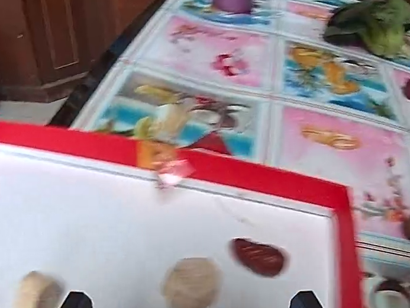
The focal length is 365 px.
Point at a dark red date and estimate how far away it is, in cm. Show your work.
Location: (257, 257)
Opposite edges: (229, 248), (286, 266)
Apparent size = sqrt((286 - 229)^2 + (266 - 248)^2) = 60 px
Physical size: about 3.5 cm
Depth = focal length * physical size / apparent size = 365 * 3.5 / 60 = 21.3 cm
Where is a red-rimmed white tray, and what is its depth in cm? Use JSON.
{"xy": [252, 171], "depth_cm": 21.8}
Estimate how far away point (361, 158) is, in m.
0.280
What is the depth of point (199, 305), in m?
0.174
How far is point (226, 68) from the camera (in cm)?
35.3
